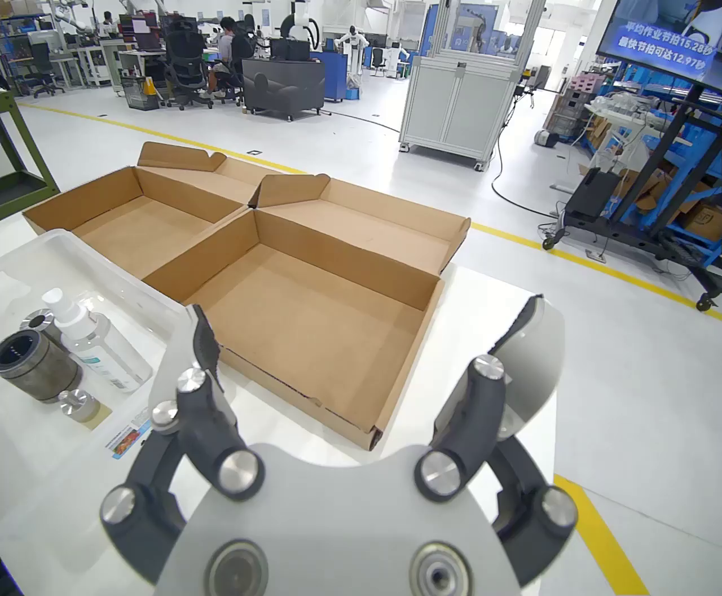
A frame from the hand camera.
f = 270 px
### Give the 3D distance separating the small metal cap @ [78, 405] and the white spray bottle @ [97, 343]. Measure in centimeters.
6.5

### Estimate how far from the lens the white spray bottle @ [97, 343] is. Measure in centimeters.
23.4

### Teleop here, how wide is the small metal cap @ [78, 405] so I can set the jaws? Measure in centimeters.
2.6

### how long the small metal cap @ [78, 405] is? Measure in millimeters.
37

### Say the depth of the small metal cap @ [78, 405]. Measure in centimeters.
23.7

